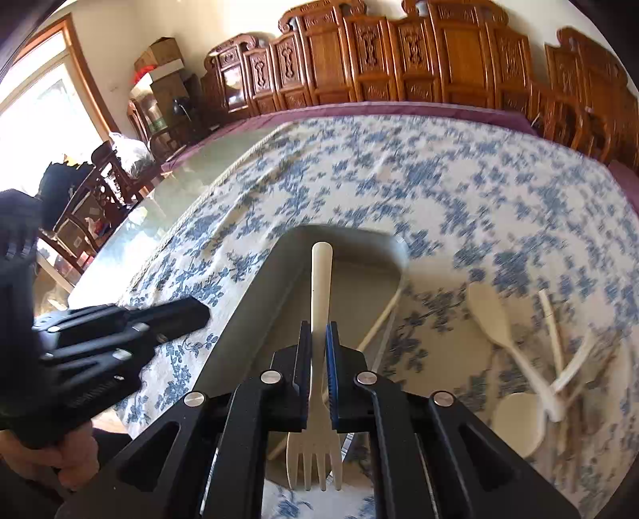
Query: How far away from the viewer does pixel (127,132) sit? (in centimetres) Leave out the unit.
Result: 128.9
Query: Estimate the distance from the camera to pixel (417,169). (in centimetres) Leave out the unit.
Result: 34.7
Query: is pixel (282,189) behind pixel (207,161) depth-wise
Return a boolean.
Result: False
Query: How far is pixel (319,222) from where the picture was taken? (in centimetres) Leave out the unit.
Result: 32.1
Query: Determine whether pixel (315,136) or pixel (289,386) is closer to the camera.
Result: pixel (289,386)
